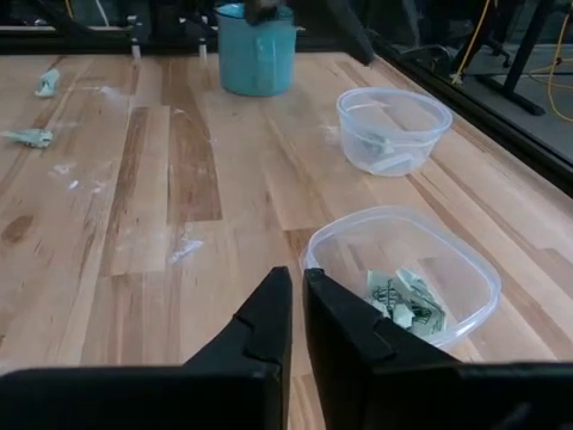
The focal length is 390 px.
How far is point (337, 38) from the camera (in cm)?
31.4
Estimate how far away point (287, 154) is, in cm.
39.5
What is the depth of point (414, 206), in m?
0.333
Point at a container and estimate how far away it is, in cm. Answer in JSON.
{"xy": [394, 120], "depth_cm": 40.1}
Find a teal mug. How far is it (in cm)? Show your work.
Pixel: (256, 48)
Edge pixels: (219, 50), (294, 50)
Size in the image = 294 - 219 = 75 px
Actual size ≈ 9.6 cm
Depth = focal length × actual size / size in the image = 390 × 9.6 / 75 = 49.9 cm
